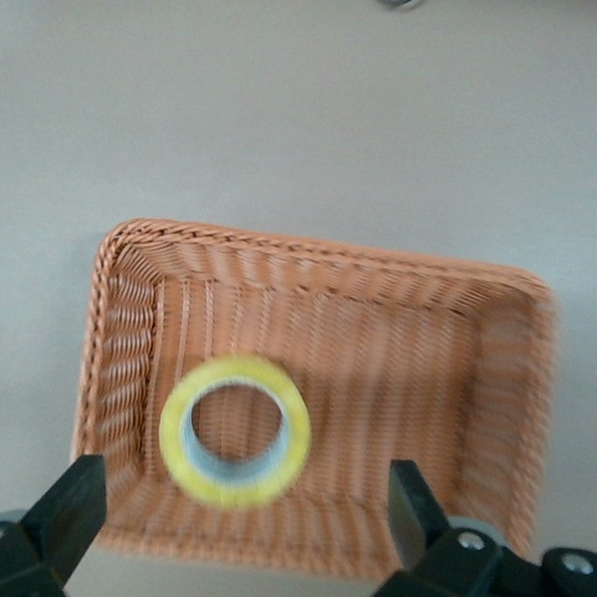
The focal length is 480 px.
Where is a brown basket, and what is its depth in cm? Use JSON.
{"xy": [417, 355], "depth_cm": 41.5}
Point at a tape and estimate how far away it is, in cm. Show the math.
Position in the image: (218, 481)
Endpoints: (235, 356), (235, 508)
Span in the image = 508 − 356 = 152 px
True span ≈ 11.4 cm
Distance = focal length × true span ÷ span in the image = 480 × 11.4 ÷ 152 = 36.0 cm
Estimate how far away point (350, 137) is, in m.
0.416
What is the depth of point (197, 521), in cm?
38.1
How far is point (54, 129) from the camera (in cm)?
40.7
